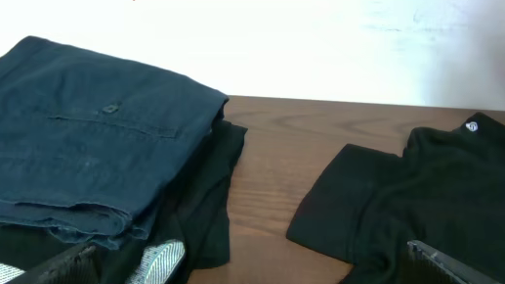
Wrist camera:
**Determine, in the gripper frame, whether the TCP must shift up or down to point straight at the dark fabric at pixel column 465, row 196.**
In the gripper frame, pointing straight at the dark fabric at pixel column 465, row 196 requires the gripper to move down.

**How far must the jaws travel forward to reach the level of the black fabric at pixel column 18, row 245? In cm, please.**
About 9.9 cm.

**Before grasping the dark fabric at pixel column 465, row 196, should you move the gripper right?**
Yes

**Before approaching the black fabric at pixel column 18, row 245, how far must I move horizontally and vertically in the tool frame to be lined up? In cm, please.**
The in-plane displacement from the gripper axis to the black fabric at pixel column 18, row 245 amounts to 16.6 cm left and 8.9 cm down.

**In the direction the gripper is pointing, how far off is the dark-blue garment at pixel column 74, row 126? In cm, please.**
The dark-blue garment at pixel column 74, row 126: 18.1 cm.

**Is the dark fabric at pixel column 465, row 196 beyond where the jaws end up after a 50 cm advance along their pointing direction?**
No

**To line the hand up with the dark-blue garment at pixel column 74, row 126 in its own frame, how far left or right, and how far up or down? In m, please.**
To center the dark-blue garment at pixel column 74, row 126 on the tool axis, the gripper moves 0.152 m left and 0.032 m down.

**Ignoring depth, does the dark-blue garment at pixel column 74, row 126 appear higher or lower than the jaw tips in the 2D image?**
The dark-blue garment at pixel column 74, row 126 is higher in the 2D image.

